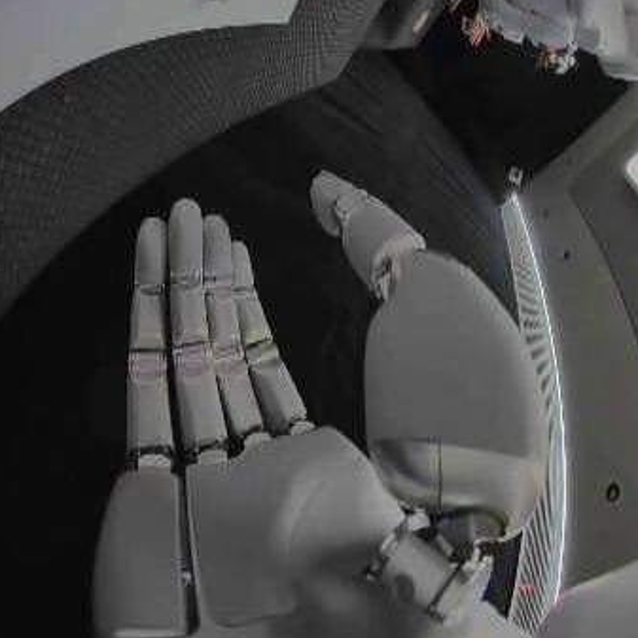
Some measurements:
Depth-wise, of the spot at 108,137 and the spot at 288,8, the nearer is the spot at 108,137.
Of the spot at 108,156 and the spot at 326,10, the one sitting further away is the spot at 326,10.
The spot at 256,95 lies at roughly 33.5 cm from the camera.
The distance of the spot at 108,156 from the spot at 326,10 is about 38.1 cm.
